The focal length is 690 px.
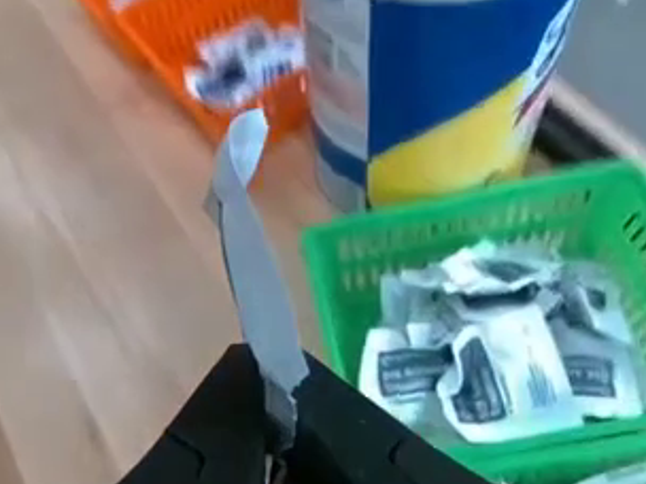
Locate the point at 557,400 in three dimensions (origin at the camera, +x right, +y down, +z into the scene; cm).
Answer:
(8.9, 6.1, 28.4)

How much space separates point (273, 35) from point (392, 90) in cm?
19.6

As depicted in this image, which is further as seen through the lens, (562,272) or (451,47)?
(562,272)

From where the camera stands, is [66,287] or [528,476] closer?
[528,476]

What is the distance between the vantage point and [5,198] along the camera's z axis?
1.307 ft

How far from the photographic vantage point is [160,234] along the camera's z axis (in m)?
0.381

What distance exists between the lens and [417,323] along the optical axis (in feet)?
1.000

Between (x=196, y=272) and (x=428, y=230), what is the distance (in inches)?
4.88

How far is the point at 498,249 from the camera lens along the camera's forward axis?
1.111ft

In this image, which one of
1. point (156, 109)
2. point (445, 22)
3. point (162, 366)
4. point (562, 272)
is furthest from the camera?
point (156, 109)

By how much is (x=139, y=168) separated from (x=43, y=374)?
137mm

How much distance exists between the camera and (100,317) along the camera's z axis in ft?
1.168

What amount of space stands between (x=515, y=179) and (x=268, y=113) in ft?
0.437

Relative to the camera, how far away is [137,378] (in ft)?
1.106

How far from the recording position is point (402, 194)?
0.327 metres

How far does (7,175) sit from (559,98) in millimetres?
328

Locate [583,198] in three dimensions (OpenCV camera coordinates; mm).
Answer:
(116, -20, 336)

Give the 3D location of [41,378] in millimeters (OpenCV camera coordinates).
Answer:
(-146, 71, 338)

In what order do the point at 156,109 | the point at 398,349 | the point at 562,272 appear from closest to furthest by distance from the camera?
the point at 398,349 < the point at 562,272 < the point at 156,109

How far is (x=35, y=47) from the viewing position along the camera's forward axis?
466mm

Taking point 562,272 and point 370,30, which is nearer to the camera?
point 370,30

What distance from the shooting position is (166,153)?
41.1 centimetres

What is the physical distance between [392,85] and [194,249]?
0.157 meters
